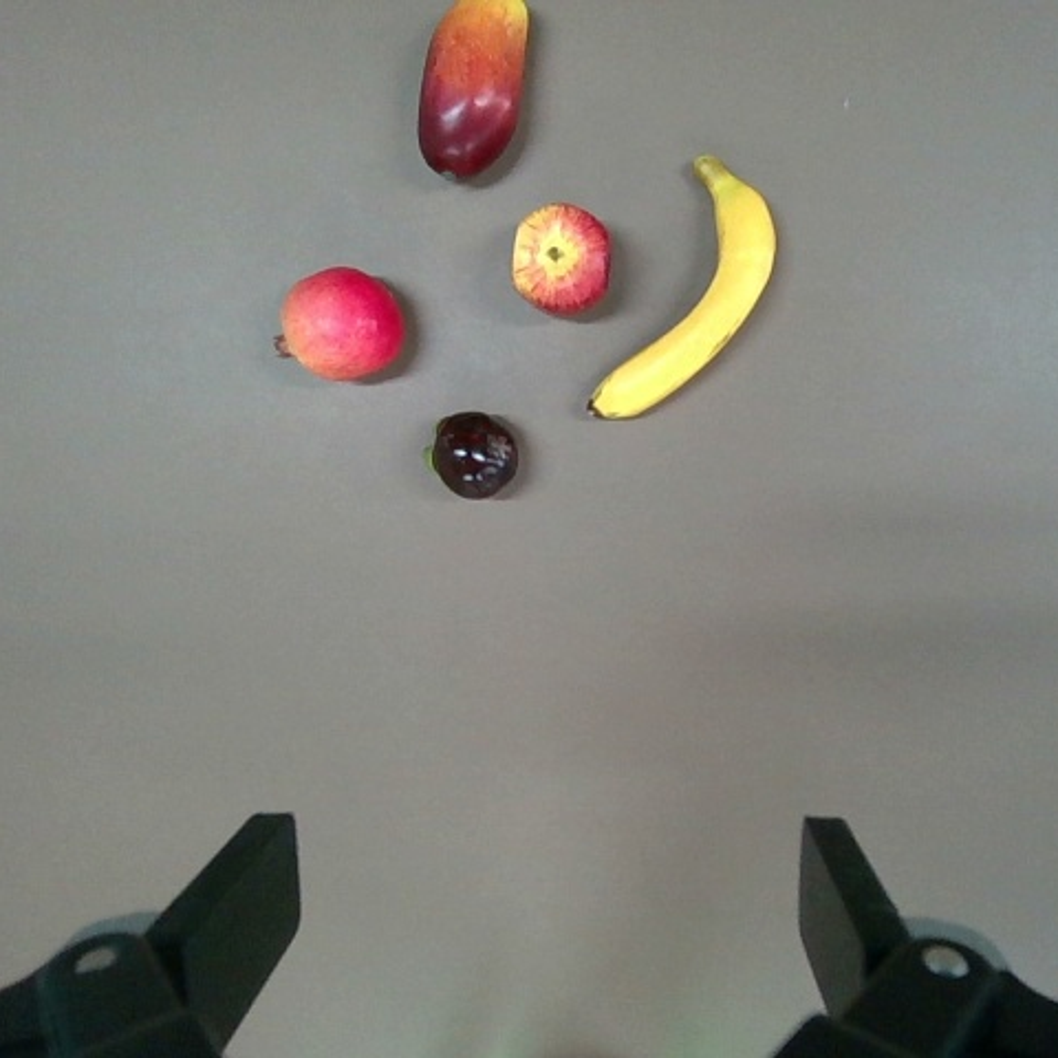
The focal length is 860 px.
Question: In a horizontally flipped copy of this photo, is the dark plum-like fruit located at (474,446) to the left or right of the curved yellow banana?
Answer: Right.

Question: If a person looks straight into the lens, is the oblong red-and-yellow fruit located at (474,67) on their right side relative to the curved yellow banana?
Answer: Yes.

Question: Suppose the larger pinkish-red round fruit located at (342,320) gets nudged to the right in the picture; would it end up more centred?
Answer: Yes.

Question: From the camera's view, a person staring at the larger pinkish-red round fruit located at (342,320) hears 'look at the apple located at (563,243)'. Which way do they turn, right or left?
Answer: Right.

